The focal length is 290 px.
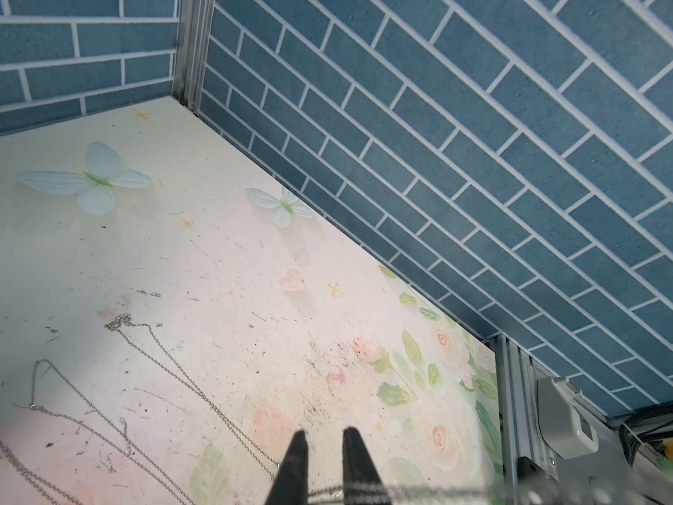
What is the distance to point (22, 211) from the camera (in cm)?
26.1

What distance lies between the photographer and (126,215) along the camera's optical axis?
0.31 metres

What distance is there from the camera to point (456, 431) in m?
0.37

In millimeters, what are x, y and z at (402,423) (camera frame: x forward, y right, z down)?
(339, 79, 196)

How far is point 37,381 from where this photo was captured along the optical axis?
20.0 centimetres

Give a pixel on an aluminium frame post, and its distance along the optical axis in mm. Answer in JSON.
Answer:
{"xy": [514, 416], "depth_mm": 448}

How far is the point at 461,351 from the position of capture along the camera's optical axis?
47.5 cm

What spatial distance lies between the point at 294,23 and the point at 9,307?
1.435 feet

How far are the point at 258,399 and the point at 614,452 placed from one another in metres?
0.68

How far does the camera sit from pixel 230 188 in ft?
1.36

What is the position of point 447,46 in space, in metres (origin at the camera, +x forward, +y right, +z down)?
(0.370, 0.134, -0.233)

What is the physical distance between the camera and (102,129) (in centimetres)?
36.1

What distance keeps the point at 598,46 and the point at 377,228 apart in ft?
1.09

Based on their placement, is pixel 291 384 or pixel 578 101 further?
pixel 578 101

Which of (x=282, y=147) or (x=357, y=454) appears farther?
(x=282, y=147)

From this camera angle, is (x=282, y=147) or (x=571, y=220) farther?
(x=282, y=147)

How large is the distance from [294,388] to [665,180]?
1.637ft

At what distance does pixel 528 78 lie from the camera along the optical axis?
1.185 feet
